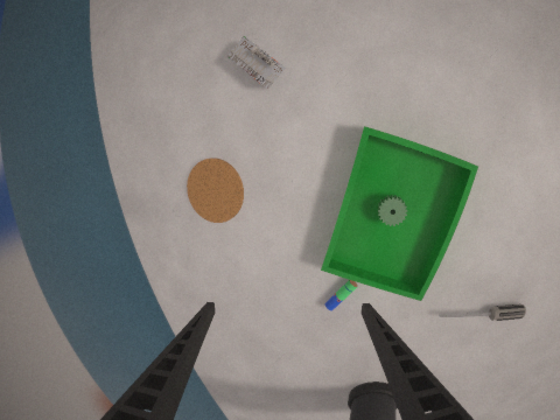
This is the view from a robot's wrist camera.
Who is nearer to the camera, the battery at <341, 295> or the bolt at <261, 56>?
The nearer one is the bolt.
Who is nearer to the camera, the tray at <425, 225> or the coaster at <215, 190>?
The nearer one is the tray.
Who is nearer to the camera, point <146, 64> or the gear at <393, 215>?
The nearer one is the gear at <393, 215>.
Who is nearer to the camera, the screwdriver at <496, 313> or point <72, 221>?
The nearer one is the screwdriver at <496, 313>.
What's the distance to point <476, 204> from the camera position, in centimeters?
The depth is 25.6 centimeters.
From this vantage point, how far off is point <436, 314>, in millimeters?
I'd estimate 303 millimeters.
